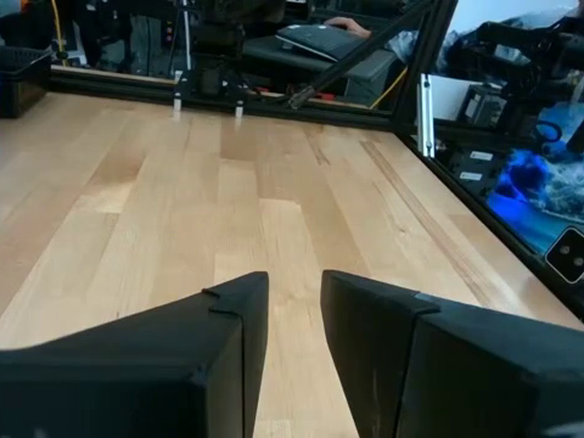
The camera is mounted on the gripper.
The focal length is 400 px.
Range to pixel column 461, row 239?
18.1 inches.
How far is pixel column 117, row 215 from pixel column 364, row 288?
13.3 inches.
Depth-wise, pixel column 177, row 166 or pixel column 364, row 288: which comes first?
Pixel column 364, row 288.
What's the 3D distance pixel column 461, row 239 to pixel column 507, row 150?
17.1 inches.
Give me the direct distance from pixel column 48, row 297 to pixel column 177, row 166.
9.7 inches.
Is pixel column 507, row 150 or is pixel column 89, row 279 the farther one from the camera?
Pixel column 507, row 150.
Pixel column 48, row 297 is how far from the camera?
10.4 inches.
